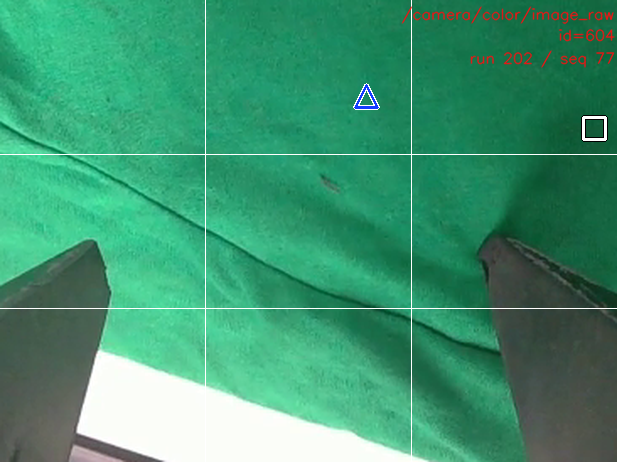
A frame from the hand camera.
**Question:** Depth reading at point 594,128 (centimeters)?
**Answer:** 13.7 cm

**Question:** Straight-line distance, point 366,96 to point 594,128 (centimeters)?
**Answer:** 4.9 cm

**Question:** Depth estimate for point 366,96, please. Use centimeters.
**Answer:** 14.8 cm

